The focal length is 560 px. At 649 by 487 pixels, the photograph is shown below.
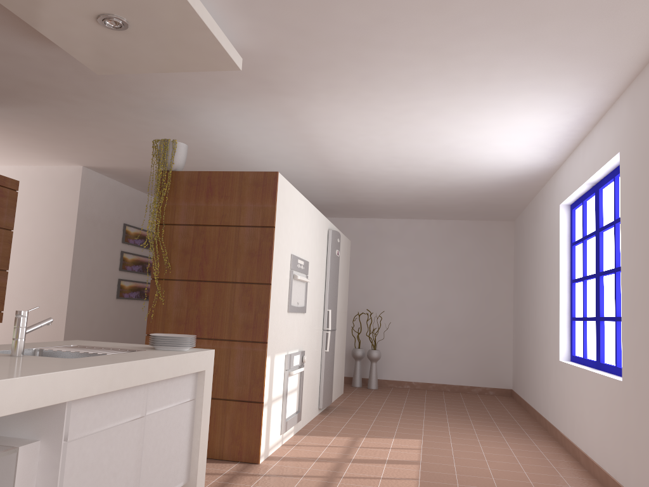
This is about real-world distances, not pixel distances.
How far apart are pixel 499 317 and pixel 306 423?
4.00 meters

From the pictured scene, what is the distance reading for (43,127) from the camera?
492cm

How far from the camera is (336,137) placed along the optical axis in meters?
4.76

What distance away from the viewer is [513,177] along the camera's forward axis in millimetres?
5758

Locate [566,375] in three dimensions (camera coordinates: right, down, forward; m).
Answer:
(2.06, 1.13, 4.79)

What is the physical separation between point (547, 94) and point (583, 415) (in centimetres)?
239

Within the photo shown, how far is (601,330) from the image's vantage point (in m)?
4.21

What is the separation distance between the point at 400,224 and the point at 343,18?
19.2 feet

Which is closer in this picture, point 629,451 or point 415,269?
point 629,451

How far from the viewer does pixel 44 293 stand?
20.1 feet

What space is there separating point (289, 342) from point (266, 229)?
40.2 inches

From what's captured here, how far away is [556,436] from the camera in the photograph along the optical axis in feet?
16.6

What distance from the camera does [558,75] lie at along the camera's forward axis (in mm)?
3349

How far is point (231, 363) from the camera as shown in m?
3.86

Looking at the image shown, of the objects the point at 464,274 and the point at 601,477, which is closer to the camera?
the point at 601,477

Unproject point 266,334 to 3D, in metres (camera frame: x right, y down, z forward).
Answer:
(-0.40, 0.62, 3.85)

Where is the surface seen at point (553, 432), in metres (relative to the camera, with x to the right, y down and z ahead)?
(2.11, 1.74, 5.18)

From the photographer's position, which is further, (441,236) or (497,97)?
(441,236)

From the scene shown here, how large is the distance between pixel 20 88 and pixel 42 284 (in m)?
2.79

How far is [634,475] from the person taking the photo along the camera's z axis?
10.4 ft

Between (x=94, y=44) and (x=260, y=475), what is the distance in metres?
2.68

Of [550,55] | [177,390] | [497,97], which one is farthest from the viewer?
[497,97]

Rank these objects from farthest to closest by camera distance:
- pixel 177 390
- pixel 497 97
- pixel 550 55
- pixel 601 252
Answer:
pixel 601 252 > pixel 497 97 > pixel 550 55 > pixel 177 390
